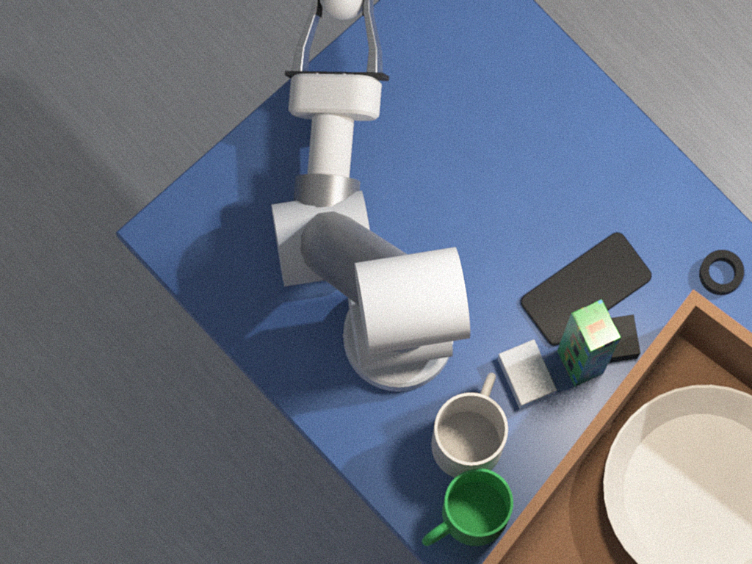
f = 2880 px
Checking: how far is the mug at x=469, y=432 from my camera right now? [centimeters] Leave out the unit.
Answer: 337
Tell me the distance between the mug at x=469, y=432 and the roll of tape at x=726, y=258. [centimeters] Leave out the unit.
Answer: 37
I'd like to know the width of the roll of tape at x=726, y=258. [centimeters] Leave out the unit.
Answer: 5
Quick check: width of the box at x=526, y=374? [centimeters] Leave out the unit.
Answer: 5
Length of the box at x=526, y=374 (longest side)? [centimeters] Leave out the unit.
Answer: 7
